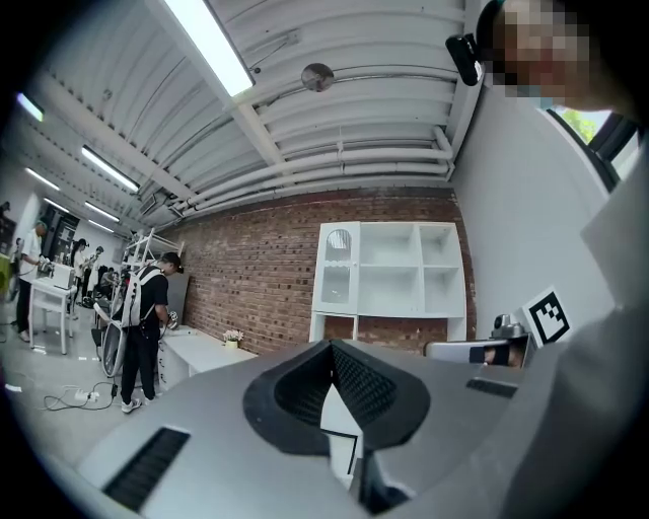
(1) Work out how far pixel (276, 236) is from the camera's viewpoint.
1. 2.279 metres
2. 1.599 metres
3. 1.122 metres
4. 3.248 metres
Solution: 2
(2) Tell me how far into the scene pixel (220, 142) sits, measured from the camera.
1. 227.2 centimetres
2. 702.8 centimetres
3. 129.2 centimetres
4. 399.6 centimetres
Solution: 3
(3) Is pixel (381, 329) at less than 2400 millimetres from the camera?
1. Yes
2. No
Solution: 1
